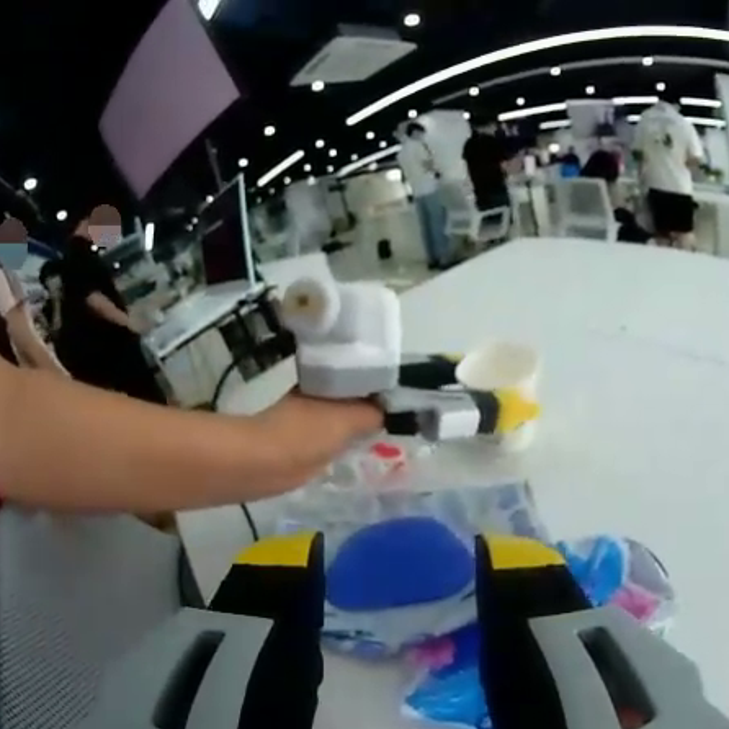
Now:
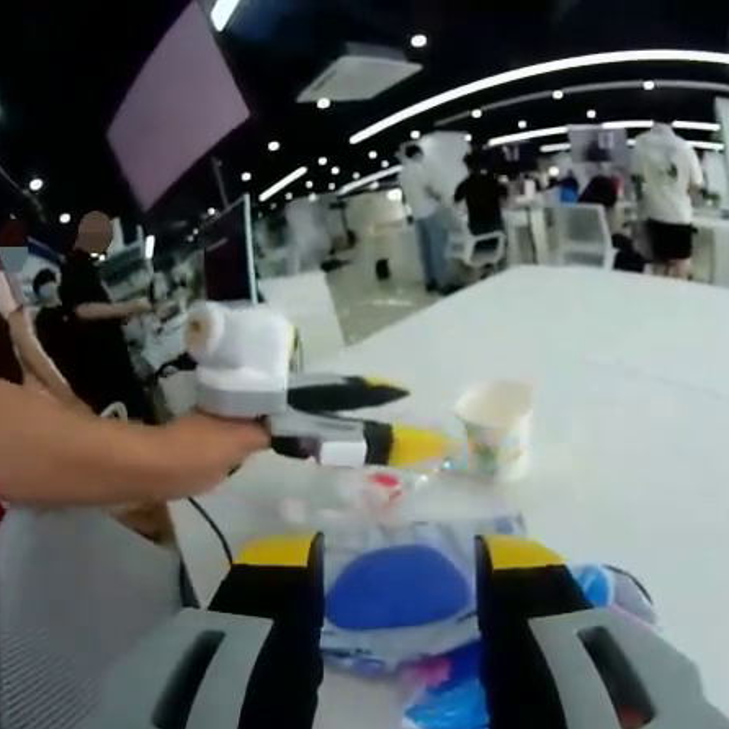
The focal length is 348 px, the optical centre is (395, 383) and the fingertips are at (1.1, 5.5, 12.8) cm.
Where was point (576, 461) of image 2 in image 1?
[582, 429]
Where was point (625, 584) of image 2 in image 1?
[640, 556]
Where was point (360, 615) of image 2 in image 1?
[361, 594]
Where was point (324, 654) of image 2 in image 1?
[324, 641]
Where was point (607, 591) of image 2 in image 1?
[622, 565]
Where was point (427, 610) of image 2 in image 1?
[430, 587]
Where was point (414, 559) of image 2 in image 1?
[417, 532]
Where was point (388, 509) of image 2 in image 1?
[390, 480]
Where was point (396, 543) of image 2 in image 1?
[399, 515]
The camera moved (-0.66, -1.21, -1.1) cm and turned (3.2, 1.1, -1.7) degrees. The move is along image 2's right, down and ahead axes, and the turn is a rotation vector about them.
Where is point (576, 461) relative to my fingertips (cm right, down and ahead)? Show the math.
Match in image 1: (582, 429)
Lens distortion: too large to triangulate
Depth by eye ≈ 31.0 cm
Right of the camera ≈ 18.1 cm
Down from the camera ≈ 7.8 cm
From the fingertips = (right, down, depth) - fingertips = (18.1, 7.8, 31.0) - (1.1, 5.5, 12.8) = (17.0, 2.3, 18.2) cm
Would the fingertips close on that exact spot? no
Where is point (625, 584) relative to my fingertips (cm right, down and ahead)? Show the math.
Match in image 1: (640, 556)
Lens distortion: too large to triangulate
Depth by eye ≈ 14.7 cm
Right of the camera ≈ 13.6 cm
Down from the camera ≈ 11.9 cm
From the fingertips = (right, down, depth) - fingertips = (13.6, 11.9, 14.7) - (1.1, 5.5, 12.8) = (12.5, 6.4, 1.9) cm
Would the fingertips close on that exact spot? no
